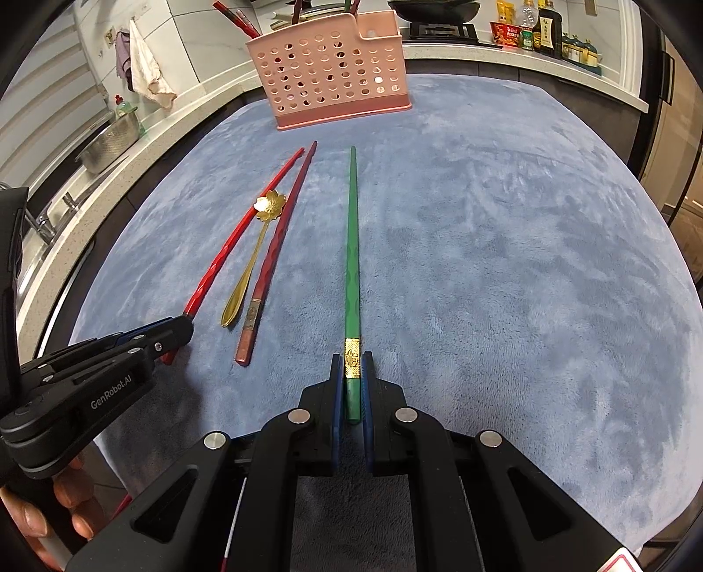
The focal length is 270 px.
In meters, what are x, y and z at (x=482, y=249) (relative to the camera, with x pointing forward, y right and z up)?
(0.147, 0.077, 0.027)

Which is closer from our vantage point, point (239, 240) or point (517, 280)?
point (517, 280)

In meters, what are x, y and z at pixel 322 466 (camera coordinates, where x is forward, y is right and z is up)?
(0.062, -0.008, -0.045)

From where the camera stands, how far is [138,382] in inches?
3.30

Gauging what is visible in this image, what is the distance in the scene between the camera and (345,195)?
199mm

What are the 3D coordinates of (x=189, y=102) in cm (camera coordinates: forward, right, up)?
(60.2, -53.7, 63.4)

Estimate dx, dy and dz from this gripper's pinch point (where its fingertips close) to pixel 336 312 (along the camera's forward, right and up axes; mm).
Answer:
(16, -10, 28)

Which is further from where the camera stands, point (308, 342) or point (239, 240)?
point (239, 240)

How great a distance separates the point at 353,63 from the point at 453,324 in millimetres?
307

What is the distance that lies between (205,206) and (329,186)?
0.456ft

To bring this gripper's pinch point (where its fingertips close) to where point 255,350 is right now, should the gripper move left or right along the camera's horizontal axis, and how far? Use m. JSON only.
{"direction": "left", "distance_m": 0.055}

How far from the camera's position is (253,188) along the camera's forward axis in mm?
237

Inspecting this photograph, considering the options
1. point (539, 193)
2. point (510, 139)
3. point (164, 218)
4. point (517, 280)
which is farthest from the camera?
point (164, 218)

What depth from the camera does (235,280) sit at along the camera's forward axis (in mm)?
175

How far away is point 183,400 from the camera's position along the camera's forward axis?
13.3 cm

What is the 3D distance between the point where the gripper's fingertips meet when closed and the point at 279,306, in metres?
0.059

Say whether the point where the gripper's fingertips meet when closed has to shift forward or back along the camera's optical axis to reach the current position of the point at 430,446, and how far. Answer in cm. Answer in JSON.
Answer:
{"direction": "back", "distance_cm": 6.8}

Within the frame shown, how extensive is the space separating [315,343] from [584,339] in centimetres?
14.5

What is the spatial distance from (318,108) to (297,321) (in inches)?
11.37

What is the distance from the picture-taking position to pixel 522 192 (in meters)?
0.167

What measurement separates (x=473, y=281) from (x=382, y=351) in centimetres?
6.2

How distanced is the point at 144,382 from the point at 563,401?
7.40 inches

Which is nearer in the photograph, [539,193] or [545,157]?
[539,193]

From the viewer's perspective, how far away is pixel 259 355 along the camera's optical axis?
140mm

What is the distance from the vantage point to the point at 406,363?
4.81 inches

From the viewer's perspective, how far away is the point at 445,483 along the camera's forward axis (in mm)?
48

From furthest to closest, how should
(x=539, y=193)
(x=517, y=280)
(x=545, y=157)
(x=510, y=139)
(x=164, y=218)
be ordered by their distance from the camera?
(x=164, y=218) > (x=510, y=139) > (x=545, y=157) > (x=539, y=193) > (x=517, y=280)
